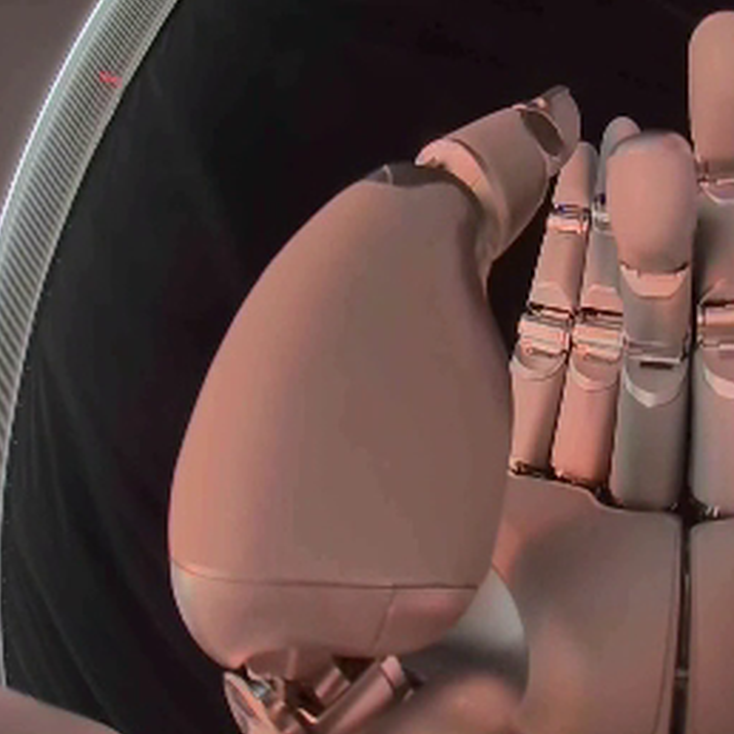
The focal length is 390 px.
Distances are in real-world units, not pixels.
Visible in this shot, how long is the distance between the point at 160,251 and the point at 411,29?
0.684 m

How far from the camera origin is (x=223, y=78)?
82.9 centimetres

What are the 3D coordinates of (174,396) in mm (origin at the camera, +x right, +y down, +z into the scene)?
(-412, 66, 814)

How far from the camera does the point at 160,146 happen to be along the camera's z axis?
2.916 ft

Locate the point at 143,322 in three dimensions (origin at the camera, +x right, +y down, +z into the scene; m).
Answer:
(-0.525, -0.056, 0.860)

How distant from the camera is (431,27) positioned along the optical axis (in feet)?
2.055

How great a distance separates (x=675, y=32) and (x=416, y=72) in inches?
20.18

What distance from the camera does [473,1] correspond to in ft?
1.945

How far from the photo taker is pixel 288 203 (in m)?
0.724

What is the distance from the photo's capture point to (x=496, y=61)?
0.571 metres

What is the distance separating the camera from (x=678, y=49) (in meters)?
0.426

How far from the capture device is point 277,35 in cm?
77.8

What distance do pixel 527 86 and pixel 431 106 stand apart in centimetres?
17.9

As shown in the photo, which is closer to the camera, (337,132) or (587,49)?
(587,49)

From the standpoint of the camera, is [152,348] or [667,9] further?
[152,348]

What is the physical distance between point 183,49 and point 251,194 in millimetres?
529

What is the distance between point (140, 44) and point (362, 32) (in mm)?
786

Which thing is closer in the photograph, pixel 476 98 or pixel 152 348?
pixel 476 98

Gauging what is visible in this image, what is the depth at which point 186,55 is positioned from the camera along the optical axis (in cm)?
89.9

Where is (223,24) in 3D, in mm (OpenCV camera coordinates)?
(-437, -692, 858)

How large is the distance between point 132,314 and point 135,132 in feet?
1.384
